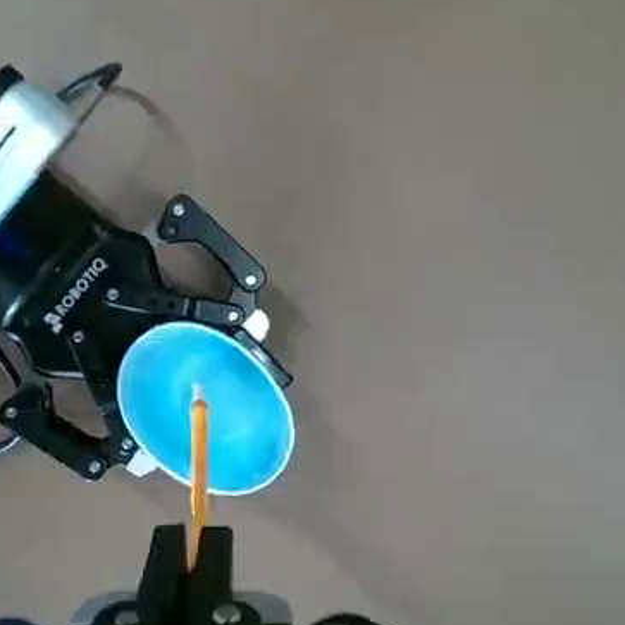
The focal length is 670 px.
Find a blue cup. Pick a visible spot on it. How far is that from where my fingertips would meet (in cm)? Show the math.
Where the fingertips would meet: pixel (198, 555), depth ≈ 15.6 cm
Blue cup: pixel (176, 357), depth ≈ 30.7 cm
Ahead = object depth − fingertip depth = 30.7 − 15.6 = 15.1 cm
Right of the fingertips ≈ -1.8 cm
Down from the fingertips ≈ -3.8 cm
Total distance = √(ahead² + right² + down²) = √(15.1² + (-1.8)² + (-3.8)²) = 15.7 cm
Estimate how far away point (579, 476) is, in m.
0.361
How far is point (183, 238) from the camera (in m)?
0.306
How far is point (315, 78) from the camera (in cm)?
36.5
